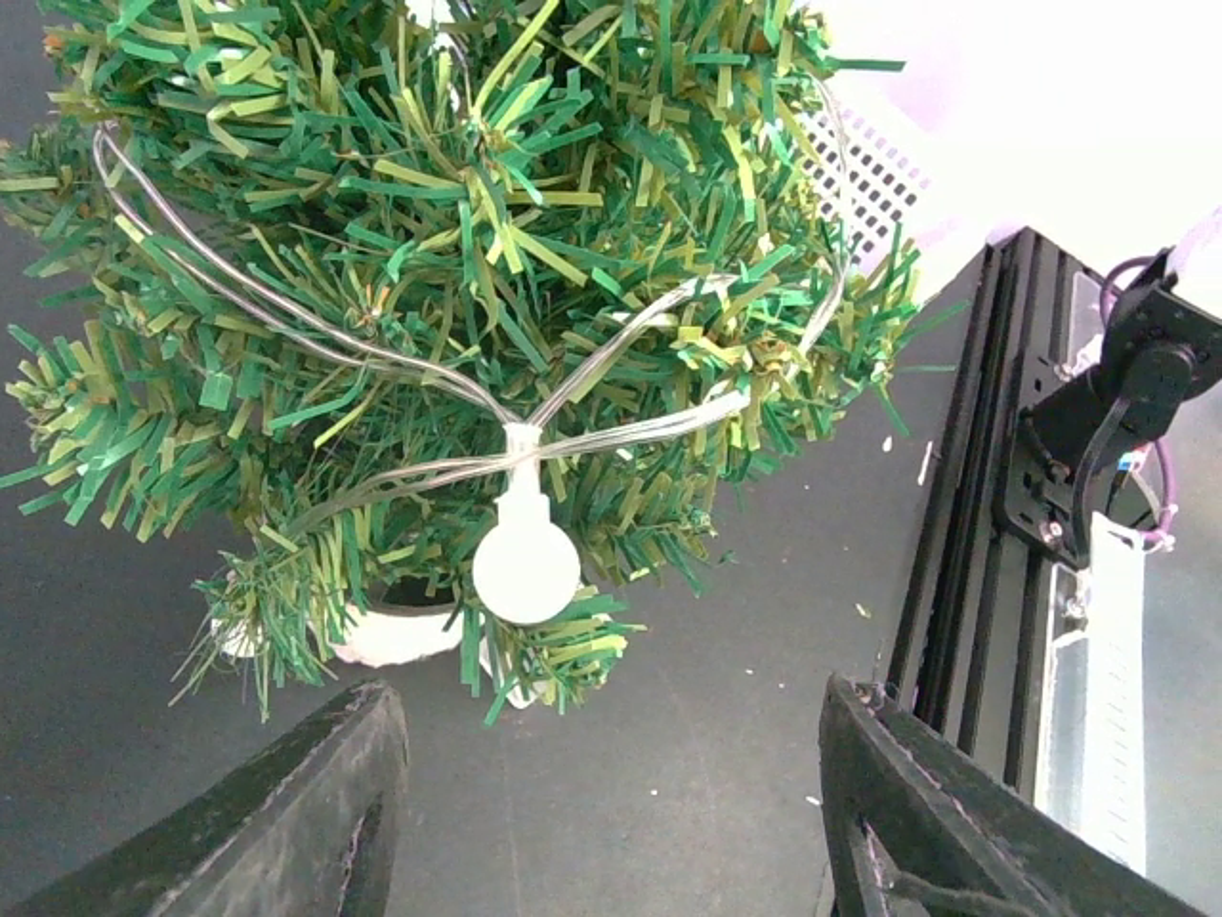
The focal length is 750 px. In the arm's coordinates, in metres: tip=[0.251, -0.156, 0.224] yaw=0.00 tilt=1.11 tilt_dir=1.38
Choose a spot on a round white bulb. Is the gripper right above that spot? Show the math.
Round white bulb: at (524, 564)
Going straight down, the gripper lands at: (406, 896)
Offset right in the picture: about -0.013 m, ignoring height (the point only appears right of the landing spot because of the viewpoint)
Offset up in the picture: about 0.022 m
Picture right, in the arm's axes = (cos(yaw), sin(yaw)) = (cos(0.00), sin(0.00)) = (1.000, 0.000)
Picture up, in the arm's axes = (-sin(yaw), cos(yaw)) = (0.000, 1.000)
Move = offset right * picture right + offset up * picture up = -0.013 * (1.000, 0.000) + 0.022 * (0.000, 1.000) = (-0.013, 0.022) m
Target = tip + move = (0.251, -0.156) + (-0.013, 0.022) = (0.238, -0.134) m
Length of the move = sqrt((-0.013)^2 + 0.022^2) = 0.026 m
Lined up (within 0.02 m)? 0.026 >= 0.02, so no
